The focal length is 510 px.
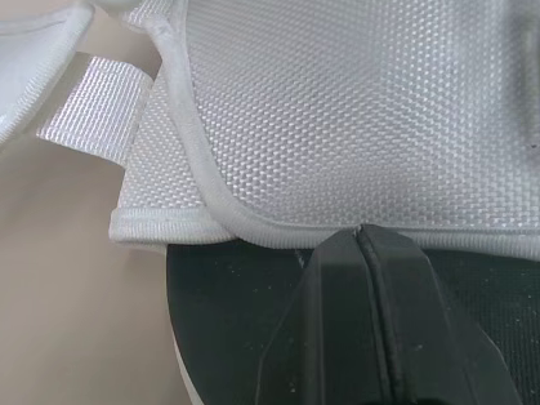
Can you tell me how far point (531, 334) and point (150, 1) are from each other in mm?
132

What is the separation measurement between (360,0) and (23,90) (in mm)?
87

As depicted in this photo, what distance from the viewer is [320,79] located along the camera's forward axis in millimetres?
116

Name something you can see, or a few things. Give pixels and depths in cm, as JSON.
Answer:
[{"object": "black footbed", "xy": [534, 330], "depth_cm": 8.5}]

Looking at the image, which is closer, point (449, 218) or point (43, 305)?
point (449, 218)

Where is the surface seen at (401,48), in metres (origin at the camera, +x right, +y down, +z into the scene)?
(0.029, -0.034, 0.111)

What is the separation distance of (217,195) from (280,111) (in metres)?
0.024

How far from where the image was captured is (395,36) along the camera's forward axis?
113mm

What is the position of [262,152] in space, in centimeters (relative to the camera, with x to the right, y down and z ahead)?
(-0.1, -1.1, 11.5)

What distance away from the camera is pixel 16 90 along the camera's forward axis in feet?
0.448

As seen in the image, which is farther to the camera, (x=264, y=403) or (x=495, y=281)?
(x=495, y=281)

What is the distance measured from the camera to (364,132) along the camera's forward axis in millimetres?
106

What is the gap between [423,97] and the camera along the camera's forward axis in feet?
0.340

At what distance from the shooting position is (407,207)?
97mm

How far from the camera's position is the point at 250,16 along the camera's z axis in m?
0.135

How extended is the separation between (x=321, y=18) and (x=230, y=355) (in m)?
0.081

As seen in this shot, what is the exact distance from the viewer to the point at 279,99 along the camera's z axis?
119 millimetres

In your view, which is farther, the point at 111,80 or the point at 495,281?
the point at 111,80
